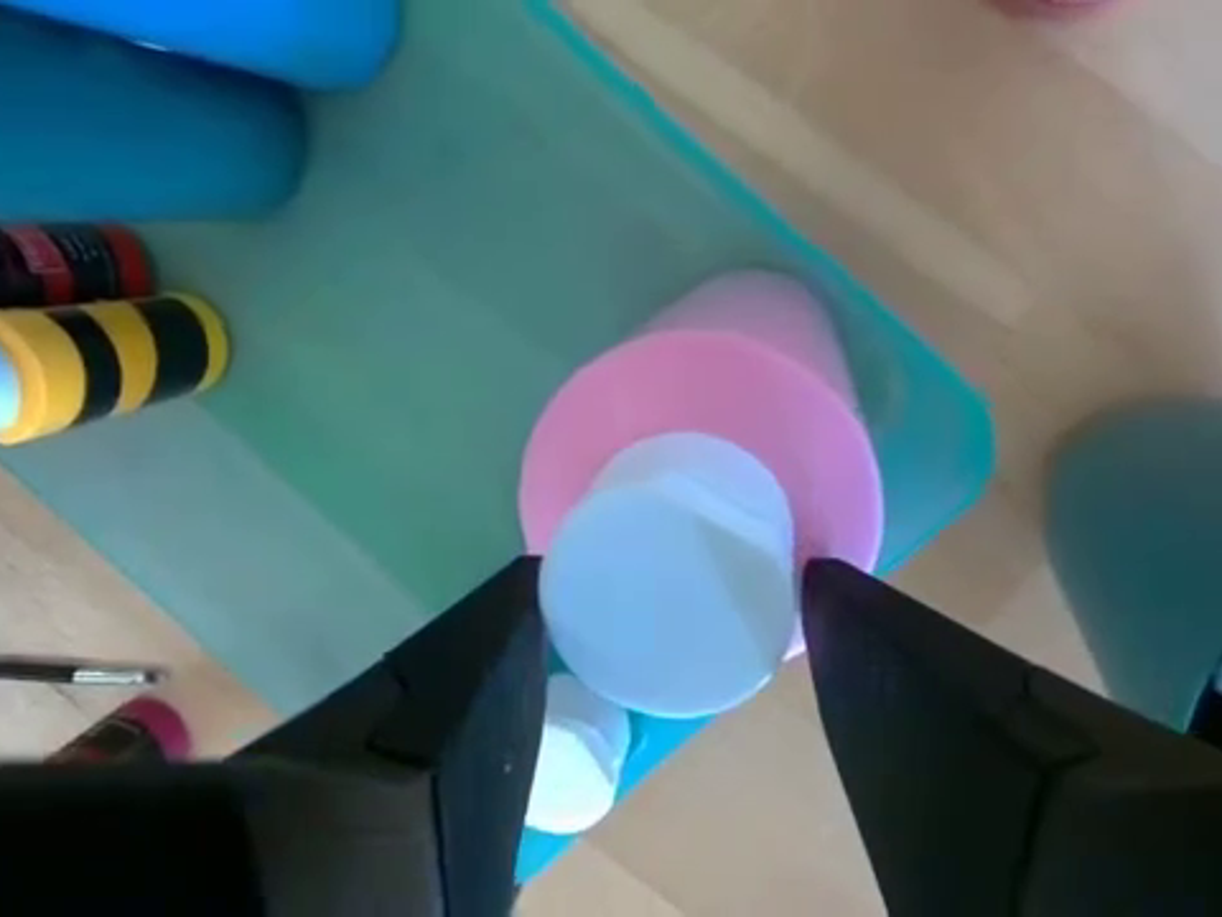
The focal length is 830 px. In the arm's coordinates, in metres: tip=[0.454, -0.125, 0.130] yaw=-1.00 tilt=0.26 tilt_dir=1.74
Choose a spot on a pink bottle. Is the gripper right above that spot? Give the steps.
Pink bottle: at (703, 520)
Spot straight below the gripper: (689, 593)
Gap right in the picture ≈ 0.003 m
Gap up in the picture ≈ 0.014 m
Picture right, in the arm's axes = (cos(yaw), sin(yaw)) = (cos(-1.00), sin(-1.00)) = (0.540, -0.841)
Picture up, in the arm's axes = (-sin(yaw), cos(yaw)) = (0.841, 0.540)
Move = gap right × picture right + gap up × picture up = 0.003 × (0.540, -0.841) + 0.014 × (0.841, 0.540) = (0.013, 0.005) m
Goal = tip + move = (0.454, -0.125) + (0.013, 0.005) = (0.467, -0.120) m
Length of the move = √(0.013² + 0.005²) = 0.014 m
Lined up (within 0.02 m)? 0.014 < 0.02, so yes
